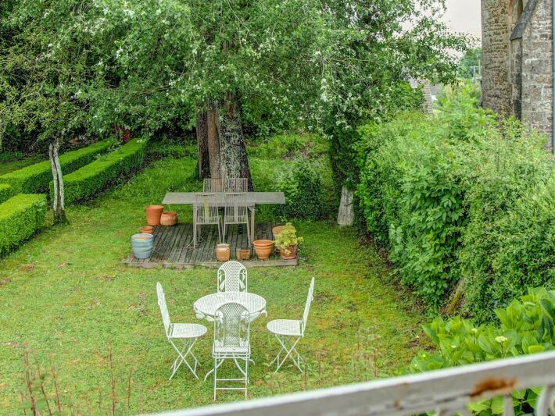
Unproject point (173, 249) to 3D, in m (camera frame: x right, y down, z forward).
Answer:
(-2.10, 0.83, 14.69)

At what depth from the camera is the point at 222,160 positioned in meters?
16.9

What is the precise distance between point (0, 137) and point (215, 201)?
497 cm

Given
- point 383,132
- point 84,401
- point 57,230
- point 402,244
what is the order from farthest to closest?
point 57,230
point 383,132
point 402,244
point 84,401

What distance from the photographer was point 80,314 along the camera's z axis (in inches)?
439

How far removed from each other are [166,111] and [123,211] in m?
3.92

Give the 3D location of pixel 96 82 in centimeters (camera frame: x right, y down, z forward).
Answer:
(-396, -277, 1574)

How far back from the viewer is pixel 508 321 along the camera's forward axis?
5.50 meters

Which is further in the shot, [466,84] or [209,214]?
[209,214]

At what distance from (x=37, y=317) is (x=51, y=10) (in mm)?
6780

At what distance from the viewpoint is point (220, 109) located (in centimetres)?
1599

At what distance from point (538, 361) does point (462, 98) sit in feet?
29.4

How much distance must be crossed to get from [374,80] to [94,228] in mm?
7306

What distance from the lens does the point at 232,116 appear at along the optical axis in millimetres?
16462

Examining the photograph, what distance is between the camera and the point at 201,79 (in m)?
13.0

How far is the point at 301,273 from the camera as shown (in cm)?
1312

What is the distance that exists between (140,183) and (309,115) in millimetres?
8952

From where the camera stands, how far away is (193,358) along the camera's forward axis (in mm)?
9395

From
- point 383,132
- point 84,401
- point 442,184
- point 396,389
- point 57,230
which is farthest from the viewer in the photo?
point 57,230

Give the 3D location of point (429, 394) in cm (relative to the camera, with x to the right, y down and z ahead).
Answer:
(42, 51, 196)

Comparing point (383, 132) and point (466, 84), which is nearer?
point (466, 84)

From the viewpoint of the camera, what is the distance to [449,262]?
31.9 ft

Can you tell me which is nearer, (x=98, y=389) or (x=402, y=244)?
(x=98, y=389)
